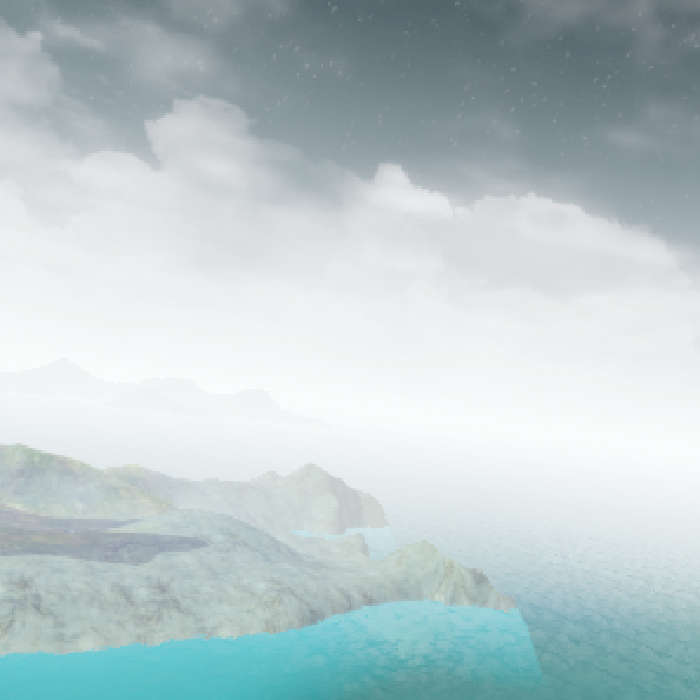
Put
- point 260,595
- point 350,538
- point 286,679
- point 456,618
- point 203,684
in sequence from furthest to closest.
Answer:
point 350,538 → point 456,618 → point 260,595 → point 286,679 → point 203,684

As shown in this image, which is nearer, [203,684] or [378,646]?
[203,684]

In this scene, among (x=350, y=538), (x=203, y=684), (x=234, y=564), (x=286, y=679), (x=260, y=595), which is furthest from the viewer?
(x=350, y=538)

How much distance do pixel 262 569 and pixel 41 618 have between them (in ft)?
51.1

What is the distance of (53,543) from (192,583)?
920cm

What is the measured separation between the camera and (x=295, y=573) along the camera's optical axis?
2332 inches

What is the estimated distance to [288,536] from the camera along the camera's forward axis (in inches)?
3083

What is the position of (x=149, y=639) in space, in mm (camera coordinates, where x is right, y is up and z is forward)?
(-10084, -15424, 48032)

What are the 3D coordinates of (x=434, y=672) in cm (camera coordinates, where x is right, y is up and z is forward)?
(728, -2353, 6067)

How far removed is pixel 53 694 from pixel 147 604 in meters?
8.37

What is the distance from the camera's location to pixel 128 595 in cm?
5084

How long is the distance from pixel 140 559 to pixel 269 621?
9.52 metres

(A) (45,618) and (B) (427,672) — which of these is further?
(B) (427,672)

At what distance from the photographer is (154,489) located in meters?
88.5

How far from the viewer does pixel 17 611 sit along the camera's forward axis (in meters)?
46.8

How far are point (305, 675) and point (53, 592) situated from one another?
15.5 metres

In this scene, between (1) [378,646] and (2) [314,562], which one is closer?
(1) [378,646]

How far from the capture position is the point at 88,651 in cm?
4580

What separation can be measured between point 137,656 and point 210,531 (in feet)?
54.3

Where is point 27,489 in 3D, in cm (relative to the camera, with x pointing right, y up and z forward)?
(-2605, -1091, 7417)

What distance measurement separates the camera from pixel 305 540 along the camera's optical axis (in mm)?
78064

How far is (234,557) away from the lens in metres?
59.3

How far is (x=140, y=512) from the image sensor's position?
7337 cm
